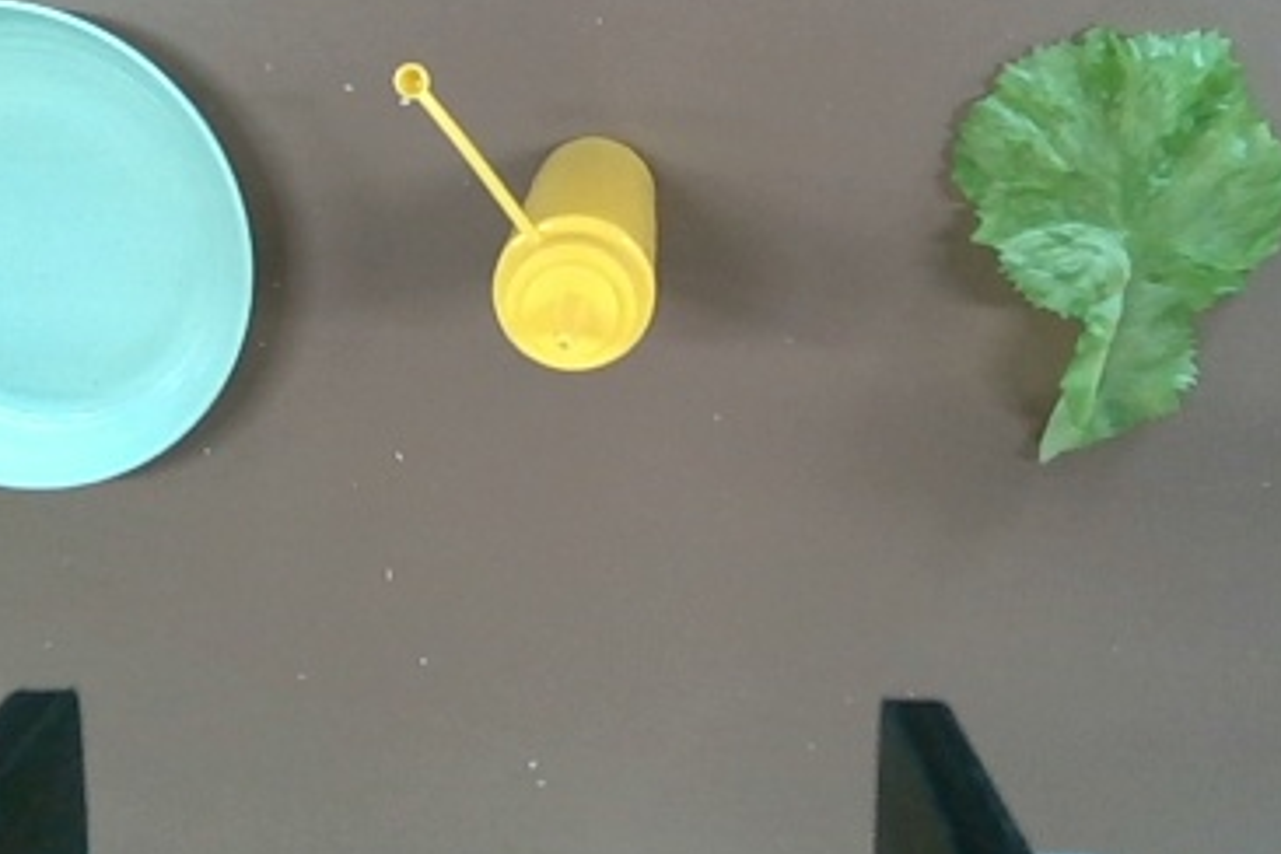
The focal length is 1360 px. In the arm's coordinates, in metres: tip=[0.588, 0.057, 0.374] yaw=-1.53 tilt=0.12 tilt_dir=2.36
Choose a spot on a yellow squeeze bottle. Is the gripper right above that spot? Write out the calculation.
Yellow squeeze bottle: pixel (579, 292)
Going straight down, the gripper lands at: (607, 288)
Gap right in the image ≈ -0.008 m
Gap up in the image ≈ -0.002 m
Image right, in the arm's axes = (cos(yaw), sin(yaw)) = (cos(-1.53), sin(-1.53)) = (0.041, -0.999)
Image up, in the arm's axes = (-sin(yaw), cos(yaw)) = (0.999, 0.041)
Move = gap right × image right + gap up × image up = -0.008 × (0.041, -0.999) + (-0.002) × (0.999, 0.041) = (-0.002, 0.008) m
Target = tip + move = (0.588, 0.057) + (-0.002, 0.008) = (0.586, 0.065) m
Length of the move = √((-0.002)² + 0.008²) = 0.008 m
Lined up (within 0.02 m)? 0.008 < 0.02, so yes
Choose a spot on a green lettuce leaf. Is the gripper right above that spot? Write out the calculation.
Green lettuce leaf: pixel (1121, 169)
Going straight down, the gripper lands at: (607, 288)
Gap right in the image ≈ 0.186 m
Gap up in the image ≈ 0.012 m
Image right, in the arm's axes = (cos(yaw), sin(yaw)) = (cos(-1.53), sin(-1.53)) = (0.041, -0.999)
Image up, in the arm's axes = (-sin(yaw), cos(yaw)) = (0.999, 0.041)
Move = gap right × image right + gap up × image up = 0.186 × (0.041, -0.999) + 0.012 × (0.999, 0.041) = (0.020, -0.185) m
Target = tip + move = (0.588, 0.057) + (0.020, -0.185) = (0.608, -0.128) m
Length of the move = √(0.020² + (-0.185)²) = 0.186 m
Lined up (within 0.02 m)? 0.186 ≥ 0.02, so no
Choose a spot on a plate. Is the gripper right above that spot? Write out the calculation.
Plate: pixel (8, 246)
Going straight down, the gripper lands at: (607, 288)
Gap right in the image ≈ -0.253 m
Gap up in the image ≈ -0.019 m (measured parallel to the ground, though from here the point appears above the landing spot)
Image right, in the arm's axes = (cos(yaw), sin(yaw)) = (cos(-1.53), sin(-1.53)) = (0.041, -0.999)
Image up, in the arm's axes = (-sin(yaw), cos(yaw)) = (0.999, 0.041)
Move = gap right × image right + gap up × image up = -0.253 × (0.041, -0.999) + (-0.019) × (0.999, 0.041) = (-0.029, 0.252) m
Target = tip + move = (0.588, 0.057) + (-0.029, 0.252) = (0.559, 0.309) m
Length of the move = √((-0.029)² + 0.252²) = 0.254 m
Lined up (within 0.02 m)? 0.254 ≥ 0.02, so no
